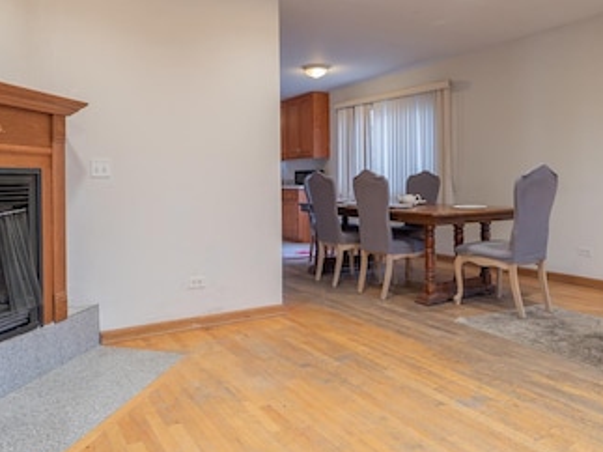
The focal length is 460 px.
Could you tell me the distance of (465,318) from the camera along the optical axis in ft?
11.6

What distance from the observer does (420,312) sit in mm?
3662

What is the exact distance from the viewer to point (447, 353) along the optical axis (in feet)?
9.27

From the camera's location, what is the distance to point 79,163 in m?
2.66

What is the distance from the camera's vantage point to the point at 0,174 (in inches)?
79.7

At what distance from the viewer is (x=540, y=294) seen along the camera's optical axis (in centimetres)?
427

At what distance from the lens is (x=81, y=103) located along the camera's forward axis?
2332mm

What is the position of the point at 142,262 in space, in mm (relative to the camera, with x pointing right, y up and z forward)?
(-1034, -225, 2936)

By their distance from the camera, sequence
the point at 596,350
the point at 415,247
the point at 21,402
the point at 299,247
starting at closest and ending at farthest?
1. the point at 21,402
2. the point at 596,350
3. the point at 415,247
4. the point at 299,247

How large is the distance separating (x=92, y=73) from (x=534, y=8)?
3.62m

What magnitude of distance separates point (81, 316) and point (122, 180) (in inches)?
33.1

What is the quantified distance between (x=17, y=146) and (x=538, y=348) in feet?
10.1

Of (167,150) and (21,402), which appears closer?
(21,402)

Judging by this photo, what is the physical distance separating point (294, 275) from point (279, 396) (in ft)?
9.21

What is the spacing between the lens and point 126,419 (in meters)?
1.98

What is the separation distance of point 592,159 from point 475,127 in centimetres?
128

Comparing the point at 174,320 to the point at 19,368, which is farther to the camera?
the point at 174,320

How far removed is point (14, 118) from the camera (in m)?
2.07

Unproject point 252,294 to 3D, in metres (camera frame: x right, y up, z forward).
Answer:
(-0.37, -0.48, 3.41)

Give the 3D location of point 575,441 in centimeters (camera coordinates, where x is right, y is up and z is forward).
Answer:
(103, -80, 194)

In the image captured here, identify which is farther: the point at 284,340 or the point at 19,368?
the point at 284,340

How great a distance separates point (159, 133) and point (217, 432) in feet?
6.03

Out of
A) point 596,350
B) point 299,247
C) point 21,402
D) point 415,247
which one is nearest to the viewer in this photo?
point 21,402
